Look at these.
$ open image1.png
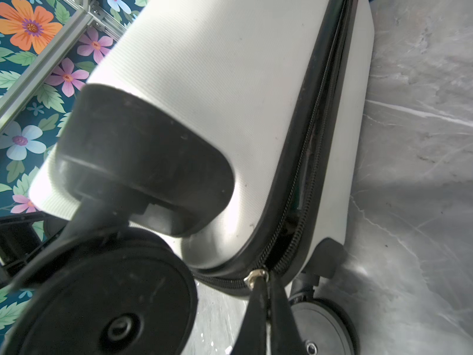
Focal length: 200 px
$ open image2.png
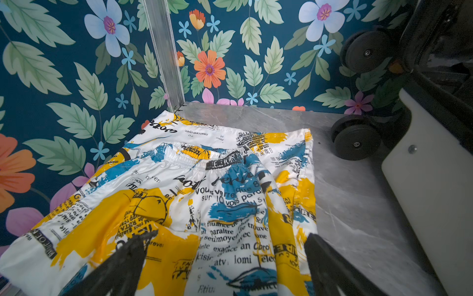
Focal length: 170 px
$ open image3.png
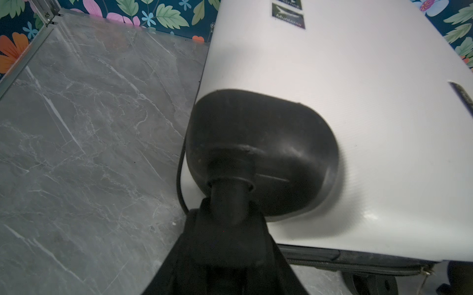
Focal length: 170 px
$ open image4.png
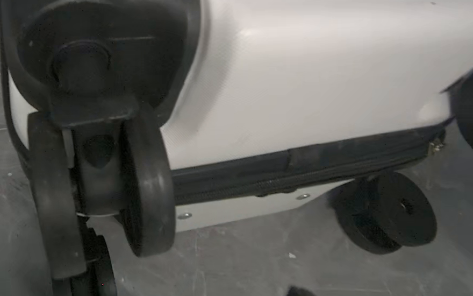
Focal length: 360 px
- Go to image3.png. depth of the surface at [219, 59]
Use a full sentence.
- Relative to the camera, the surface at [219, 59] sits at a depth of 11.0 cm.
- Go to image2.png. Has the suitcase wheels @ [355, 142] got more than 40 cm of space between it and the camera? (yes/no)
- no
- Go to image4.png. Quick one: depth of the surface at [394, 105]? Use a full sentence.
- From where the picture was taken, the surface at [394, 105] is about 23.5 cm away.
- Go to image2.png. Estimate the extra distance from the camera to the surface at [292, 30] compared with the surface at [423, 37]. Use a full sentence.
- Depth-wise, the surface at [292, 30] exceeds the surface at [423, 37] by 13.3 cm.
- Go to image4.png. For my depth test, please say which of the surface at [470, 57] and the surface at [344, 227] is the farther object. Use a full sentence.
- Between the surface at [344, 227] and the surface at [470, 57], the one that lies farther from the camera is the surface at [344, 227].
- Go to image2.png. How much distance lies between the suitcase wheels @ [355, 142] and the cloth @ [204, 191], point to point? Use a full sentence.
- The actual distance between the suitcase wheels @ [355, 142] and the cloth @ [204, 191] is close to 24.1 cm.
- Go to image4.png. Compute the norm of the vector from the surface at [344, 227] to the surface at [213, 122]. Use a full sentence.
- In the real scene, the surface at [344, 227] and the surface at [213, 122] are separated by 25.0 cm, point to point.
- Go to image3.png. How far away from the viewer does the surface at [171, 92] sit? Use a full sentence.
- The z-distance from the camera to the surface at [171, 92] is 34.4 cm.
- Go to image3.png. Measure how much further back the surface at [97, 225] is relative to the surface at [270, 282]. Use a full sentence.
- Taking the surface at [270, 282] as the reference, the surface at [97, 225] is farther away by 17.3 cm.
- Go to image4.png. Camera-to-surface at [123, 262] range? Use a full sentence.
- Looking through the camera, the surface at [123, 262] is about 29.3 cm away.
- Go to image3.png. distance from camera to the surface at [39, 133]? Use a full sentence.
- The estimated depth of the surface at [39, 133] from the camera is 26.1 cm.
